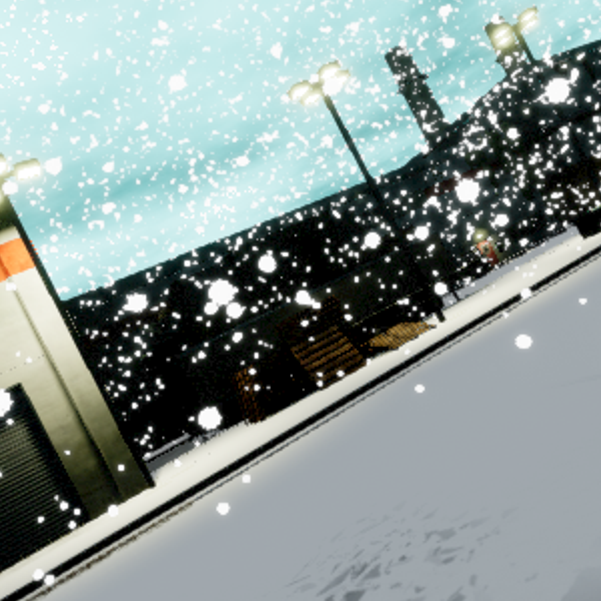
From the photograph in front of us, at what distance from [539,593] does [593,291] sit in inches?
440

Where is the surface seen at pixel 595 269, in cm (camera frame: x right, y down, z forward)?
(818, -86, 1688)

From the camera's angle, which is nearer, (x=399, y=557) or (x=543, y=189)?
(x=399, y=557)

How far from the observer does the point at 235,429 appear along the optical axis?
2386 cm

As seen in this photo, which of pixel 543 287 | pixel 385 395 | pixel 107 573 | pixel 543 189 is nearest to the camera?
pixel 107 573

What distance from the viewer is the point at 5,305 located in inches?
788

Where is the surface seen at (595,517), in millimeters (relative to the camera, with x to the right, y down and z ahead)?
(1933, 1411, 3983)

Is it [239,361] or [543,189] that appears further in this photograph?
[543,189]

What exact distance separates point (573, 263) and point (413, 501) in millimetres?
15616

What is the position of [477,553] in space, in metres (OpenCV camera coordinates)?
(1.27, 1.79, 4.42)

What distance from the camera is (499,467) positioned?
586 centimetres

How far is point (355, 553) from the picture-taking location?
5.72m

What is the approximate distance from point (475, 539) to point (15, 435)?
58.3 ft

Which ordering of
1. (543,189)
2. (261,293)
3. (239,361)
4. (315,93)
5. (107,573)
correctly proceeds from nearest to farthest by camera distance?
(107,573), (315,93), (239,361), (261,293), (543,189)

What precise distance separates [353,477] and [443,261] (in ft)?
86.9

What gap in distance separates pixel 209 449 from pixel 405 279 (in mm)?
15321

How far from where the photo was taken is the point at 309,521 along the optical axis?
760cm

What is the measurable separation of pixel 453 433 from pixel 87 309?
37.5 m

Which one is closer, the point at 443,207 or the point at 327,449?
the point at 327,449

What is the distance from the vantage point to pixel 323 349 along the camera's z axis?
21955 millimetres

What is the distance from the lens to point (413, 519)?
5.76m

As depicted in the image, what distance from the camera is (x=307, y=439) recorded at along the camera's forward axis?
14.1 m

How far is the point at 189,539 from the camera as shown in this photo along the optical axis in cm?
1026
